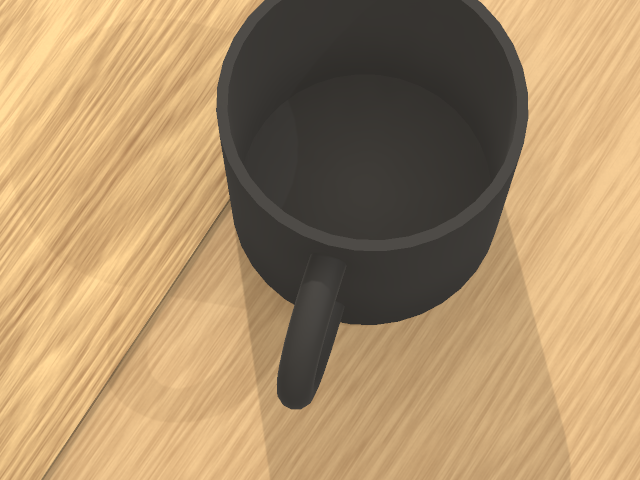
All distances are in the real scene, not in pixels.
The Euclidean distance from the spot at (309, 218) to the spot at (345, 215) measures 0.01 metres.
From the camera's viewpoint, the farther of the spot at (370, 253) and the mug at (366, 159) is the mug at (366, 159).
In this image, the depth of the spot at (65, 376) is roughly 0.50 metres.
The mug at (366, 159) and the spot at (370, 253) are 0.09 metres apart.
